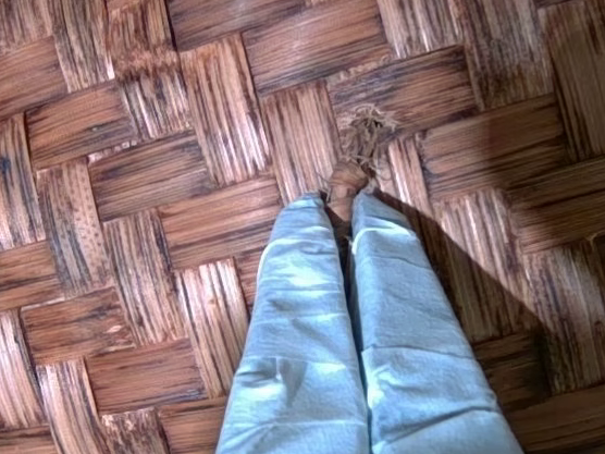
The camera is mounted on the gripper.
Camera distance of the reddish woven bamboo steamer lid at [407, 159]?
12.8 centimetres.
Camera distance of pixel [411, 176]?
12.9 centimetres.
Camera distance of pixel [109, 306]?
14.4 centimetres.
Camera distance of pixel [61, 322]?
14.7 centimetres.
